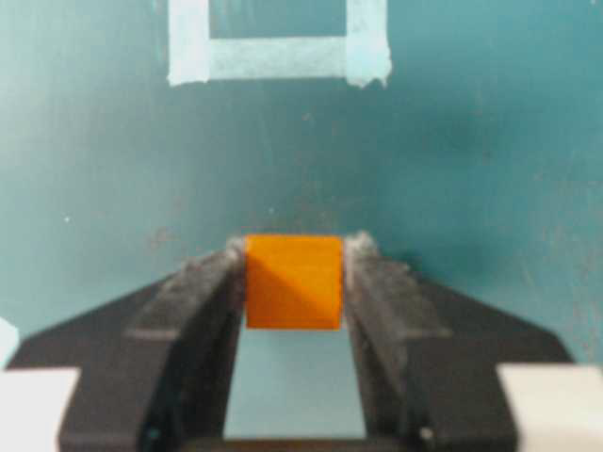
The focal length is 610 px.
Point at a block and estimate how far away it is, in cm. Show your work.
Location: (293, 282)
Endpoints: (293, 235), (293, 329)
Size in the image = 329 - 235 = 94 px
True size ≈ 2.4 cm
Distance = focal length · true size / size in the image = 610 · 2.4 / 94 = 15.6 cm
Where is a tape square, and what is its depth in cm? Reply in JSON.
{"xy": [279, 58], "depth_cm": 18.5}
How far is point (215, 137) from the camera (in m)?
0.185
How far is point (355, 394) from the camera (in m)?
0.185
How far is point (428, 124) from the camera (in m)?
0.185
